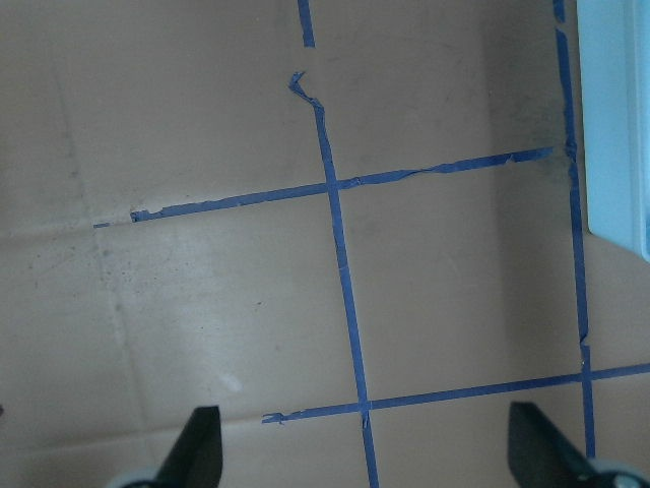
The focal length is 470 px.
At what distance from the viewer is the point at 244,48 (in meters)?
0.454

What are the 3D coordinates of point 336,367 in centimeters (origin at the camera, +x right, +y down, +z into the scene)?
(0.6, 13.7, 50.6)

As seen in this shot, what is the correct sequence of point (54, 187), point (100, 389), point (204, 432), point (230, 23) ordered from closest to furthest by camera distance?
point (204, 432)
point (230, 23)
point (54, 187)
point (100, 389)

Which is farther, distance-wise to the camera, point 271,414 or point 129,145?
point 271,414

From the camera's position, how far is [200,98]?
462mm

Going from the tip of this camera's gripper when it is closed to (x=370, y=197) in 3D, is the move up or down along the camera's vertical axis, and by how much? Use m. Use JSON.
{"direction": "up", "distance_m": 0.104}

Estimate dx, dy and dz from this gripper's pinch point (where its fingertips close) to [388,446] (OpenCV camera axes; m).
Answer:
(0.053, 0.169, 0.361)

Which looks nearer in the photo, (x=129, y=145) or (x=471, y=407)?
(x=129, y=145)

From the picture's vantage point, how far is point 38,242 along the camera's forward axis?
19.33 inches

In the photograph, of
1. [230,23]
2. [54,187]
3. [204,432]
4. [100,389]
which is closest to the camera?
[204,432]

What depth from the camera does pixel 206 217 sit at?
482 millimetres

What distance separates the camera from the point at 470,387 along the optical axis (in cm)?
50.7

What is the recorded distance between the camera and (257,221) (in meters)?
0.482

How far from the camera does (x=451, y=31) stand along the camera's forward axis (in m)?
0.447

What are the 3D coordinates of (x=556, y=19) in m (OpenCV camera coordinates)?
(0.213, -0.209, 0.443)

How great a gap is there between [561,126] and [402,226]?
18.2 centimetres

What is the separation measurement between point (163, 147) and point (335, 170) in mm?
175

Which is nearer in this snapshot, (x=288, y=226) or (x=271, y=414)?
(x=288, y=226)

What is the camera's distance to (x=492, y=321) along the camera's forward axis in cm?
49.4

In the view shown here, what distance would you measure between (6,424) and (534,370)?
0.590 m

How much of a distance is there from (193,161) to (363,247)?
193 mm

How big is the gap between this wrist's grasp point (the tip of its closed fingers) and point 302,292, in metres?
0.337

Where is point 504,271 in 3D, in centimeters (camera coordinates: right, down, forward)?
(17.9, 3.2, 48.5)

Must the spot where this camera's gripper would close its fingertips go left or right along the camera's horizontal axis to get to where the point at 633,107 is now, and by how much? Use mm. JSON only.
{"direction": "right", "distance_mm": 226}

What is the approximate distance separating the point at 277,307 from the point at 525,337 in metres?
0.264

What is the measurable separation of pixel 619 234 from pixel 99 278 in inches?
19.96

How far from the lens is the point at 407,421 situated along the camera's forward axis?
1.690 feet
